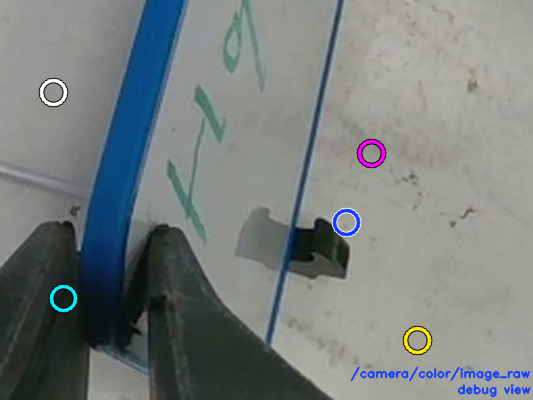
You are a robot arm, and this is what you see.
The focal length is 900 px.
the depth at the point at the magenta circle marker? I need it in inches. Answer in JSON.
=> {"result_in": 14.8}
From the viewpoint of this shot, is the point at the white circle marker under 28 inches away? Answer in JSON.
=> {"result": true}
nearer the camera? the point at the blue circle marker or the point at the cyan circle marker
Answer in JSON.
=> {"result": "point at the cyan circle marker"}
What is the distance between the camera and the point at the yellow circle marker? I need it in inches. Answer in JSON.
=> {"result_in": 14.6}
